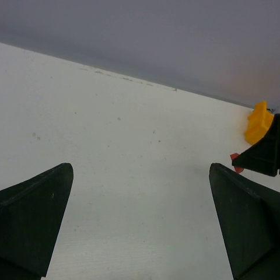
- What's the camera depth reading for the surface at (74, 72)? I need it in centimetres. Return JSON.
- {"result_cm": 56.4}
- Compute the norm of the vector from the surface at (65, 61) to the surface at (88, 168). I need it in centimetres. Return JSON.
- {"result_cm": 29.7}
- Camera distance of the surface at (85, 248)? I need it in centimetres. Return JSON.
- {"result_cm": 35.7}
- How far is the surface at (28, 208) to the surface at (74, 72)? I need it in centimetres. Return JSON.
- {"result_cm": 51.5}
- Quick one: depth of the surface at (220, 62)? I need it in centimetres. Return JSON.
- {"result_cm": 67.4}
